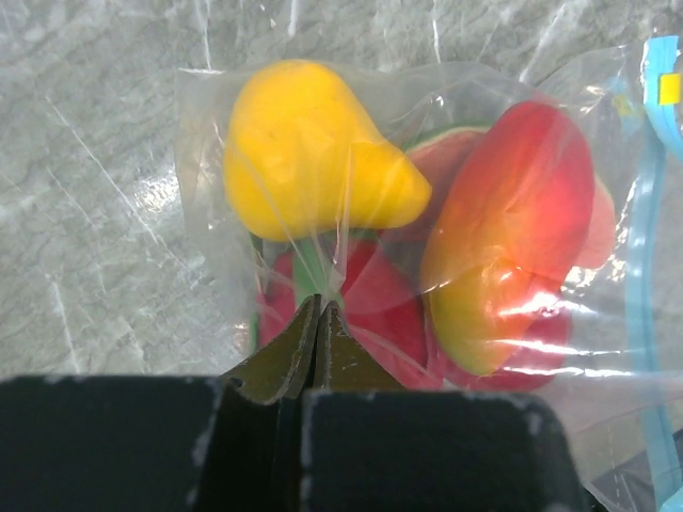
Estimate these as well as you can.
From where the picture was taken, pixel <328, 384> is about 7.7 centimeters away.
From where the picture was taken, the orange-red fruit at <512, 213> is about 15.3 centimeters away.
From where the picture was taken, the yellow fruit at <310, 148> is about 15.6 centimeters away.
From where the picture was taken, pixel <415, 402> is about 3.3 centimeters away.
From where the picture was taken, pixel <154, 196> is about 22.5 centimeters away.
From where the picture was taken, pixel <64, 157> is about 21.5 centimeters away.
